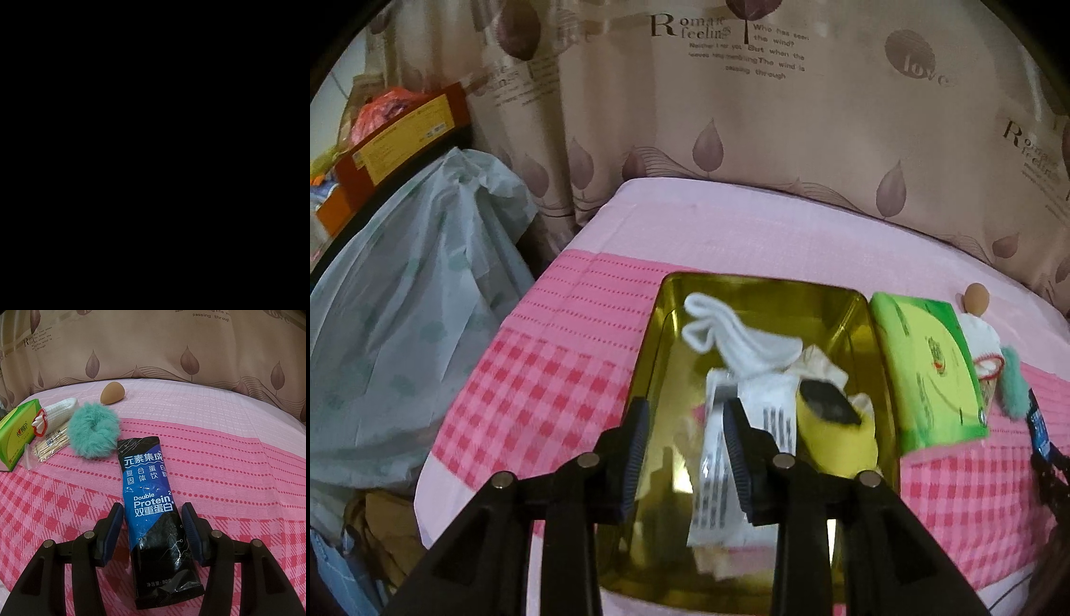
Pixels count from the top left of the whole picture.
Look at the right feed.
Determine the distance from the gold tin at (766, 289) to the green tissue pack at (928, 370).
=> About 14.7 centimetres
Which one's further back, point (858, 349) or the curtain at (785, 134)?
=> The curtain at (785, 134)
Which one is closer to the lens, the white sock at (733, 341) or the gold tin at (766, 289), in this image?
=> The white sock
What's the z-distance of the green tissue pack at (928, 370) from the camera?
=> About 14.8 centimetres
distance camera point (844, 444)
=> About 13.2 centimetres
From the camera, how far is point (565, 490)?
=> About 6.3 centimetres
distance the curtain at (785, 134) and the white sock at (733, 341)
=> About 33.0 centimetres
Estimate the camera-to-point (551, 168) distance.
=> About 40.8 centimetres
